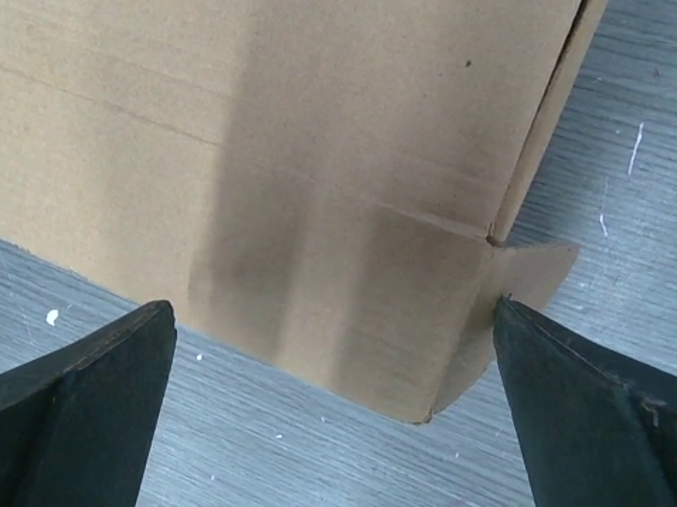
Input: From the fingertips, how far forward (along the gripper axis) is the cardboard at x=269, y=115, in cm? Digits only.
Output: 3.0
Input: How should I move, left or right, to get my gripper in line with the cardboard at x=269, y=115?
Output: left
